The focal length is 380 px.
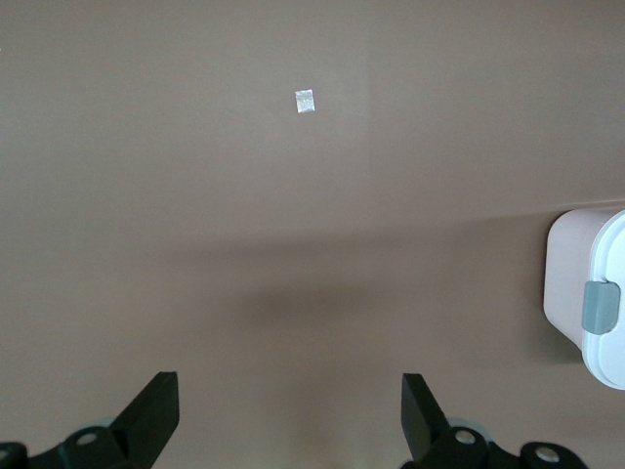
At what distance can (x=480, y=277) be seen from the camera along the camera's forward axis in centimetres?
59.5

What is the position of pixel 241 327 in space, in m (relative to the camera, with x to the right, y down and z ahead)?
(-0.120, 0.144, 0.614)

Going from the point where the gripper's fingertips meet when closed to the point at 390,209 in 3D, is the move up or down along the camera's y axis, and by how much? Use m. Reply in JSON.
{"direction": "up", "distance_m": 0.106}

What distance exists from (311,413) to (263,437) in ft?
0.317

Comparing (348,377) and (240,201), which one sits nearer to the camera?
(240,201)

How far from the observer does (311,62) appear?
0.524 meters

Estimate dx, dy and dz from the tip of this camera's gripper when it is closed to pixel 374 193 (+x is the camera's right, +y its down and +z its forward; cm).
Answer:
(9.8, -12.9, 40.1)

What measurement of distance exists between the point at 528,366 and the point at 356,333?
0.973 ft

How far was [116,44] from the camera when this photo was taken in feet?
1.705

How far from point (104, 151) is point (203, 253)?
206 millimetres

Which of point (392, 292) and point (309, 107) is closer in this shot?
point (309, 107)

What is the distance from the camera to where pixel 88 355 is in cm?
61.9

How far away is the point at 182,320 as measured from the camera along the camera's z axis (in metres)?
0.610

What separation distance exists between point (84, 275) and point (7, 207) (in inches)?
5.79

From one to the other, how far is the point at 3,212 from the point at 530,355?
86.4cm

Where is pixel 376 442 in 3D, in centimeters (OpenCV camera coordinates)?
(10.8, 35.9, 66.4)

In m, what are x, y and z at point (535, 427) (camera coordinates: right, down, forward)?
(0.384, 0.330, 0.655)

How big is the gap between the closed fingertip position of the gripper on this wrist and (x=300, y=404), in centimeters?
53.0

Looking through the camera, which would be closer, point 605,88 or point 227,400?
point 605,88

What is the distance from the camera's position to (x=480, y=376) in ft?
2.078

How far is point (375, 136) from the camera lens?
547mm

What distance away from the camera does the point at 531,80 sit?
1.750 feet

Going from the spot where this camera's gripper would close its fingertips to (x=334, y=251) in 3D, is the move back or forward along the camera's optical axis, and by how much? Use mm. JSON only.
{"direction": "forward", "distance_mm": 421}

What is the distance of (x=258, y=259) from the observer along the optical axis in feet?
1.930

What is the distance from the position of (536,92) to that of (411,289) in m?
0.339
